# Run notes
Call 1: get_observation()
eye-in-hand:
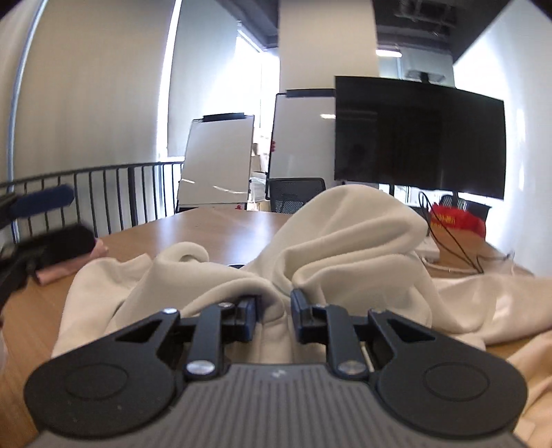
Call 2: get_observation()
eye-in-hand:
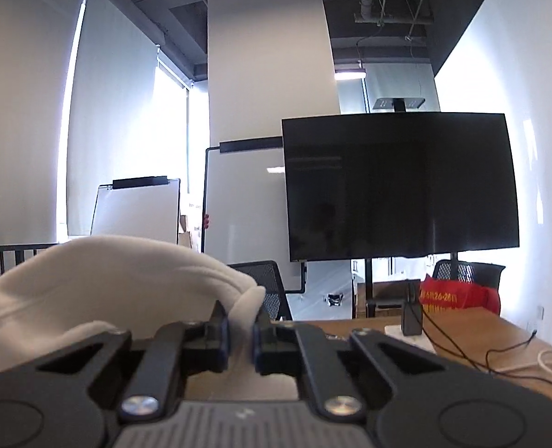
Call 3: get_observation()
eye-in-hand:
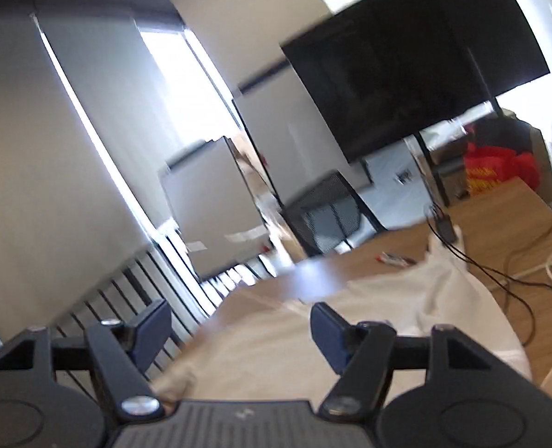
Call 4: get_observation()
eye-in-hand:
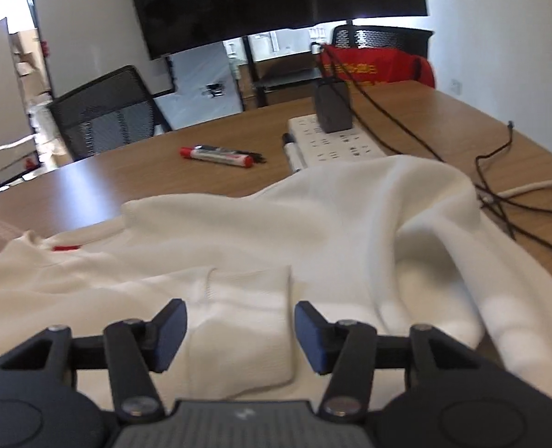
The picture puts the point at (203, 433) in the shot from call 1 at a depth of 0.050 metres.
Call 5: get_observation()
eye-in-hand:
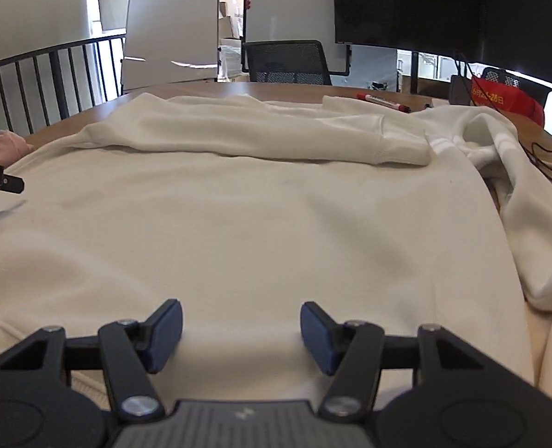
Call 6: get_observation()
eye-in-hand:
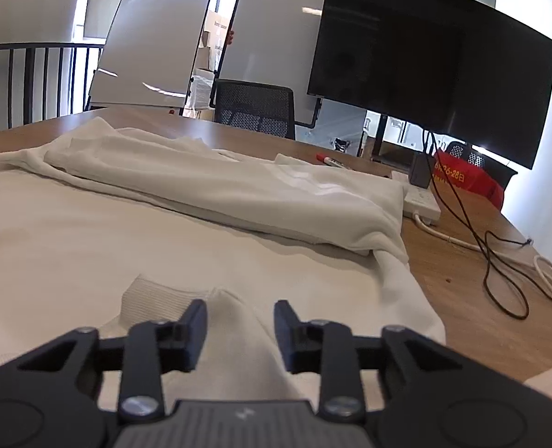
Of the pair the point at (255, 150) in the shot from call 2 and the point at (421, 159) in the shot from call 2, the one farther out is the point at (255, 150) in the shot from call 2.
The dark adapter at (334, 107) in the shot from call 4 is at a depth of 0.429 metres.
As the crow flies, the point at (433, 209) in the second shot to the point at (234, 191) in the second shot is 0.949 metres.
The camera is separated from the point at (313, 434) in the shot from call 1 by 0.051 metres.
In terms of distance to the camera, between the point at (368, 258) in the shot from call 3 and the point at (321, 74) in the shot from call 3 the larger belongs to the point at (321, 74) in the shot from call 3.
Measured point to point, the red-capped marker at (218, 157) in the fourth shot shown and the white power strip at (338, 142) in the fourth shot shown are 0.158 metres apart.
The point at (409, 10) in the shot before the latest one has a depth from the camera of 1.261 metres.
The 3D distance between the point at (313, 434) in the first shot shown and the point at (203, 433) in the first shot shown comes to 0.029 metres.
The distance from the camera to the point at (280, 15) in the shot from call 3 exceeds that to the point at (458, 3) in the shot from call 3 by 0.511 metres.
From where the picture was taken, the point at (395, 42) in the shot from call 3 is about 1.553 metres away.
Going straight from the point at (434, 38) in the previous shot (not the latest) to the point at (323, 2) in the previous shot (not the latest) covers 0.554 metres.
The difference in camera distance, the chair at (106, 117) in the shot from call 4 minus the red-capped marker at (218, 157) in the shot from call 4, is 0.604 metres.
